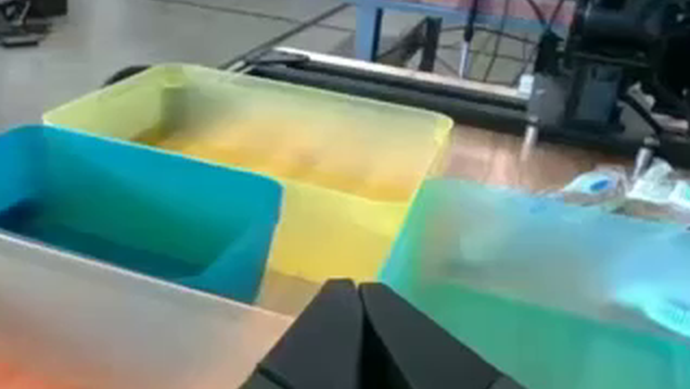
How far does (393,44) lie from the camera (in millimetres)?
2199

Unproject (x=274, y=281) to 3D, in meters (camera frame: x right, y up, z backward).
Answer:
(-0.046, -0.056, -0.450)

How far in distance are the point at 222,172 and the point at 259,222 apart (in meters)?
0.060

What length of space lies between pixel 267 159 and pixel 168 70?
0.121 m

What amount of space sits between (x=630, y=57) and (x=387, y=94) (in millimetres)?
267

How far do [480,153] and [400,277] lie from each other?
14.56 inches

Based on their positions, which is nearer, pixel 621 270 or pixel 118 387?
pixel 118 387

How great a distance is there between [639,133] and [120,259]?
1.803 ft

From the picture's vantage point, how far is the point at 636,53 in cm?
68.7

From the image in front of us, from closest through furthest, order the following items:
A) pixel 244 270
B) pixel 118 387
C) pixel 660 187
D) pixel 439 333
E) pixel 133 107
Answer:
1. pixel 439 333
2. pixel 118 387
3. pixel 244 270
4. pixel 133 107
5. pixel 660 187

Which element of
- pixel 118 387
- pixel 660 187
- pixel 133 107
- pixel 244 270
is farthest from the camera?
pixel 660 187

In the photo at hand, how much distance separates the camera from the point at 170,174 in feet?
1.442

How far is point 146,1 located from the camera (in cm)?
496.4

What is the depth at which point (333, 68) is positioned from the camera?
2.928 feet

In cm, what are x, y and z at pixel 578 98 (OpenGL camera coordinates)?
(23.7, 9.8, -74.1)

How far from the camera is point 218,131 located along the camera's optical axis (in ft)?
2.160

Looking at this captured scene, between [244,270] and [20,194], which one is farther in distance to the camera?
[20,194]

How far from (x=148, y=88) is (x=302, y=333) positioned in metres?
0.555

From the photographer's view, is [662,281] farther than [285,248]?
No

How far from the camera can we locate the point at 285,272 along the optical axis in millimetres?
458

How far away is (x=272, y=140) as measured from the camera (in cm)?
65.4

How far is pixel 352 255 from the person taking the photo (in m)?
0.436

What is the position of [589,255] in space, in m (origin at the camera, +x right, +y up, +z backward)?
(0.137, -0.035, -0.410)
